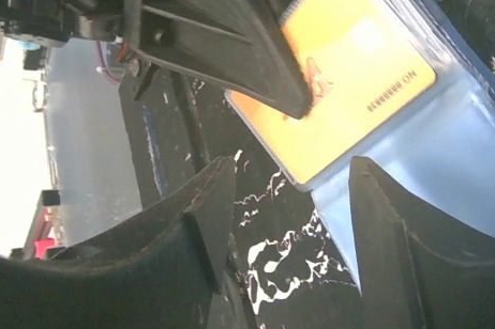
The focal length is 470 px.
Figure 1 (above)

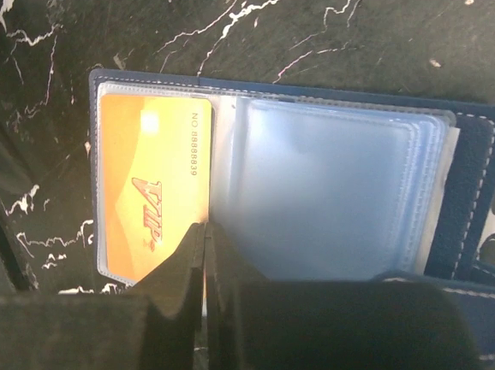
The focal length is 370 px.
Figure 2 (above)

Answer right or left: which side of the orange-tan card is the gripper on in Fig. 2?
right
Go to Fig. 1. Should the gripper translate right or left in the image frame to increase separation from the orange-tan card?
left
